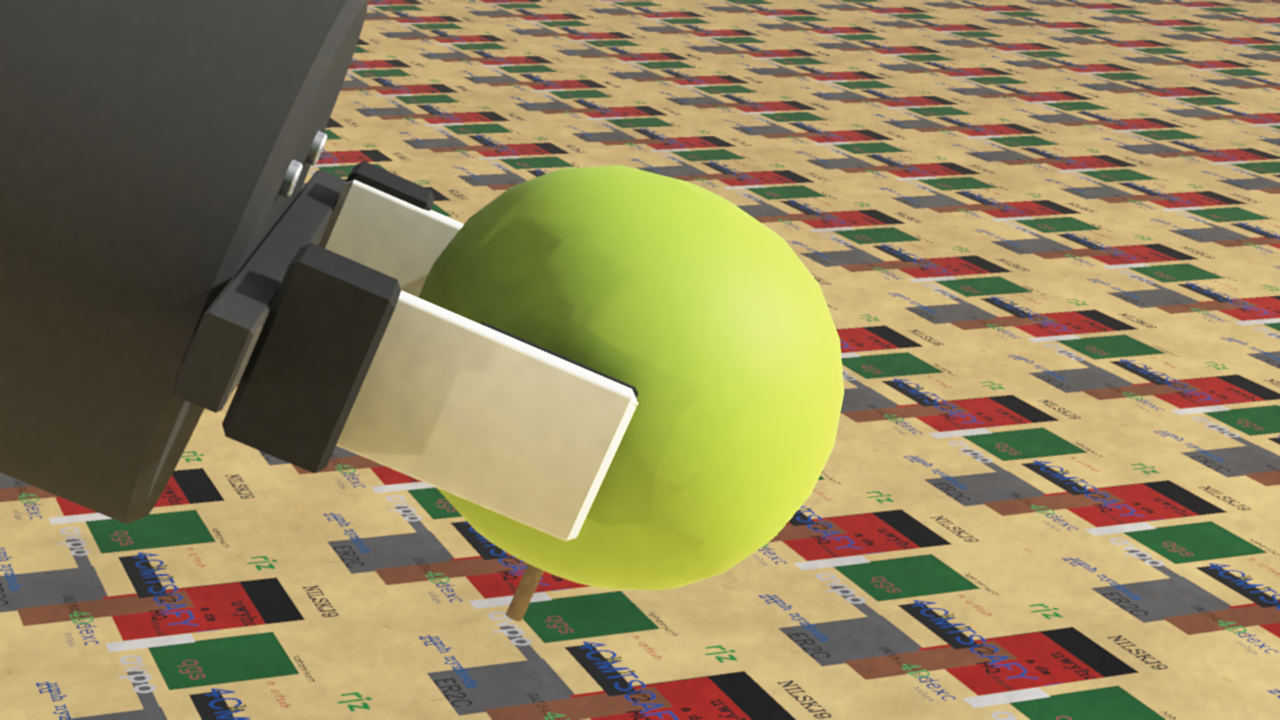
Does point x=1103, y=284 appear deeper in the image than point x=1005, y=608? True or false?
True.
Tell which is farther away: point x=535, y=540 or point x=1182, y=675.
Point x=1182, y=675.
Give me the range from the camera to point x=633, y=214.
31.0 cm.
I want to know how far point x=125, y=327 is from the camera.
28.6 cm.
